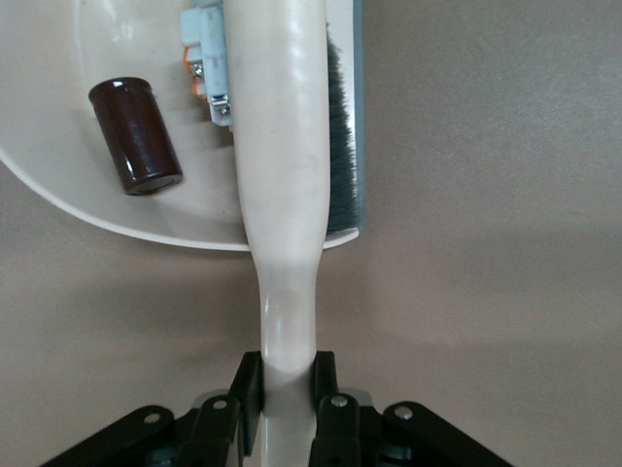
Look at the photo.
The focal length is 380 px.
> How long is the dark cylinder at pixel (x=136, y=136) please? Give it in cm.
approximately 5.4 cm
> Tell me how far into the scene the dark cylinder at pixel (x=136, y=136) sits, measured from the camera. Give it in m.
approximately 0.177 m
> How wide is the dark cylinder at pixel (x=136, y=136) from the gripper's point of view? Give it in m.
approximately 0.029 m
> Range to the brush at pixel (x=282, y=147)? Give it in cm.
approximately 13.9 cm
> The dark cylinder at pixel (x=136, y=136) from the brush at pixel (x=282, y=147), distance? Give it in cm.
approximately 8.3 cm
